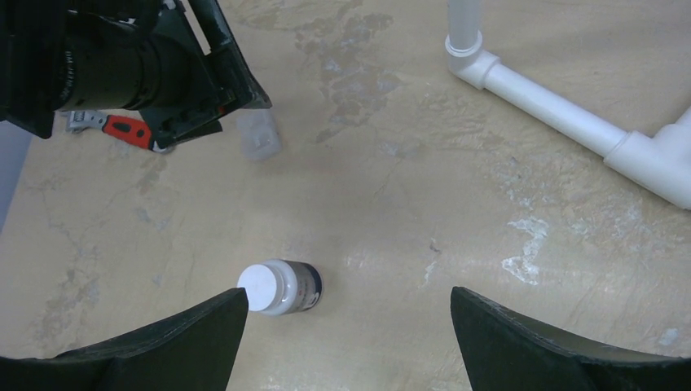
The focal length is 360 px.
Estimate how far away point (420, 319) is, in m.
0.333
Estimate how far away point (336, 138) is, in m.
0.404
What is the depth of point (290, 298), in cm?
30.6
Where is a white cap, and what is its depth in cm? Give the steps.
Position in the image: (257, 280)
Edges: (249, 266), (269, 306)
Size in the image = √((269 - 249)² + (306 - 266)²) = 45 px
Physical size ≈ 3.8 cm
Depth = focal length · physical size / size in the image = 360 · 3.8 / 45 = 30.4 cm
